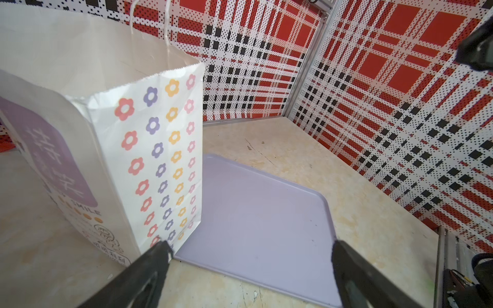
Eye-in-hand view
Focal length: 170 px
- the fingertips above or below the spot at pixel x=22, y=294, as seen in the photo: above
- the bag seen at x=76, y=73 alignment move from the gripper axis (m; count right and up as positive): (-0.24, 0.07)
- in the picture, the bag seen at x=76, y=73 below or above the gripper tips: above
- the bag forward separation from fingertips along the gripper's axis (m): 0.21
